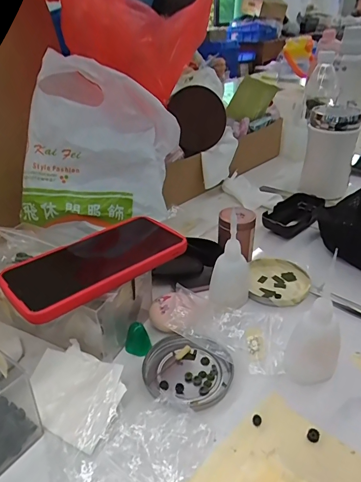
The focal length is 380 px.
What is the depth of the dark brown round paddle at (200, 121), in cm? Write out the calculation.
Edge pixels: (187, 86), (208, 149)
Actual span ≈ 11.2 cm
Apparent span = √((208 - 187)² + (149 - 86)²) = 66 px
Distance from the camera = focal length · actual span / apparent span = 380 · 11.2 / 66 = 64.5 cm
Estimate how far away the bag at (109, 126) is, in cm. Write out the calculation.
Edge pixels: (52, 49), (52, 222)
Actual span ≈ 22.3 cm
Apparent span = 222 - 49 = 173 px
Distance from the camera = focal length · actual span / apparent span = 380 · 22.3 / 173 = 49.0 cm
